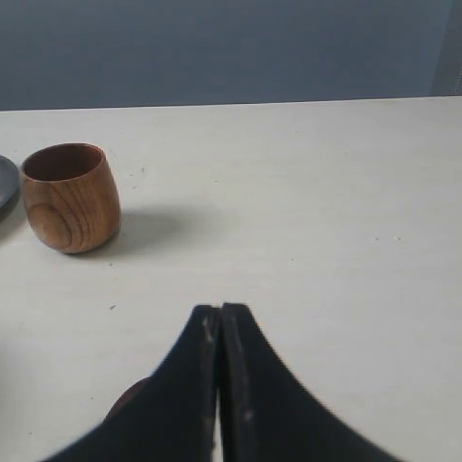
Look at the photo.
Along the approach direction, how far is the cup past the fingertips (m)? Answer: Roughly 0.242 meters.
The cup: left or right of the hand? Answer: Left.
